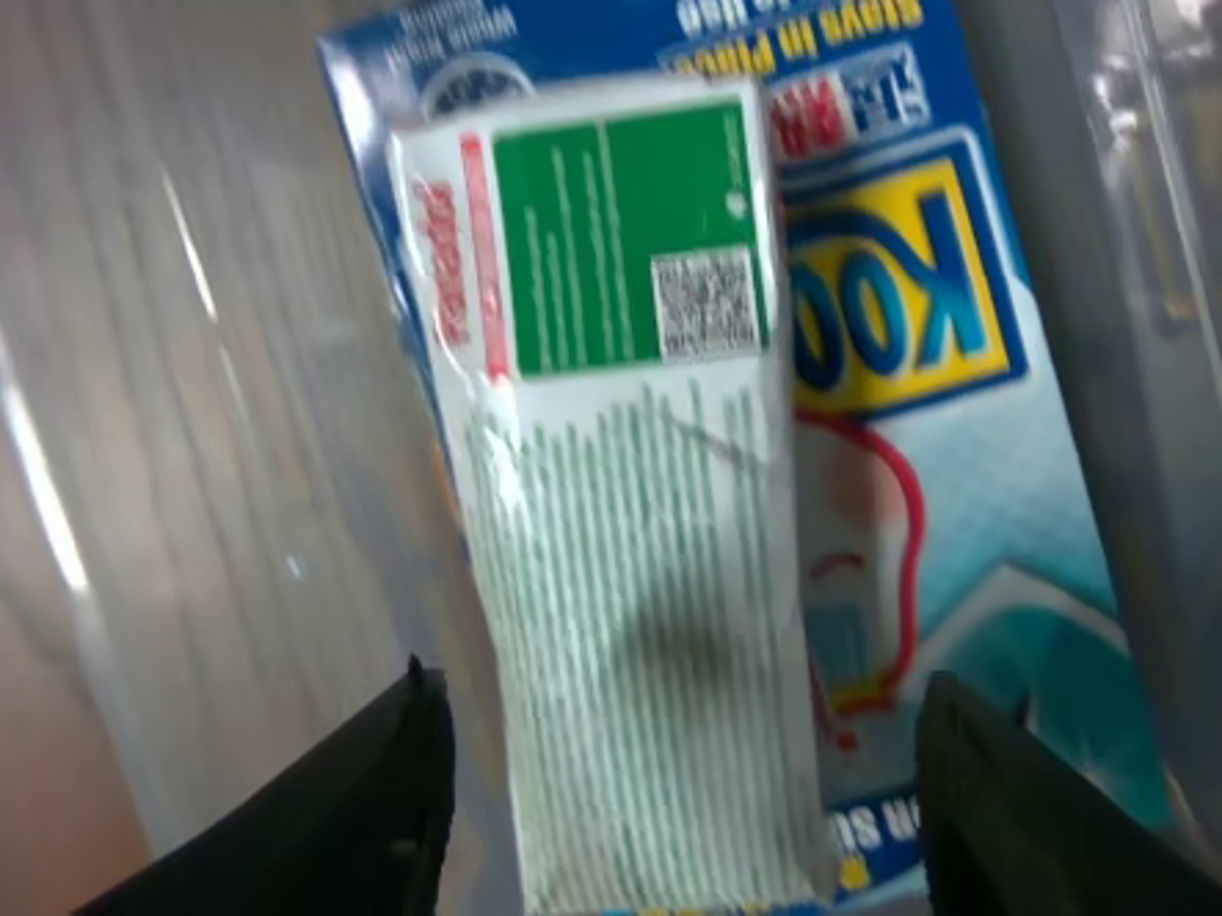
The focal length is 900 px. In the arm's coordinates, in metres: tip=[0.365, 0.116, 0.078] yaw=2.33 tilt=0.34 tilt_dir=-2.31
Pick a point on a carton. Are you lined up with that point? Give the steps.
Carton: at (942, 285)
Where the gripper would land: (689, 650)
Gap right in the image ~ 0.039 m
Gap up in the image ~ 0.051 m
Image right, in the arm's axes = (cos(yaw), sin(yaw)) = (cos(2.33), sin(2.33)) = (-0.688, 0.725)
Image up, in the arm's axes = (-sin(yaw), cos(yaw)) = (-0.725, -0.688)
Move = gap right * image right + gap up * image up = 0.039 * (-0.688, 0.725) + 0.051 * (-0.725, -0.688) = (-0.064, -0.007) m
New position = tip + move = (0.365, 0.116) + (-0.064, -0.007) = (0.301, 0.109) m
Length of the move = sqrt((-0.064)**2 + (-0.007)**2) = 0.064 m
Lined up (within 0.02 m)? 0.064 >= 0.02, so no
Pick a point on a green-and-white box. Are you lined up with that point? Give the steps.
Green-and-white box: at (624, 478)
Where the gripper would land: (689, 650)
Gap right in the image ~ -0.008 m
Gap up in the image ~ 0.023 m
Image right, in the arm's axes = (cos(yaw), sin(yaw)) = (cos(2.33), sin(2.33)) = (-0.688, 0.725)
Image up, in the arm's axes = (-sin(yaw), cos(yaw)) = (-0.725, -0.688)
Move = gap right * image right + gap up * image up = -0.008 * (-0.688, 0.725) + 0.023 * (-0.725, -0.688) = (-0.011, -0.022) m
New position = tip + move = (0.365, 0.116) + (-0.011, -0.022) = (0.354, 0.094) m
Length of the move = sqrt((-0.011)**2 + (-0.022)**2) = 0.025 m
Lined up (within 0.02 m)? 0.025 >= 0.02, so no
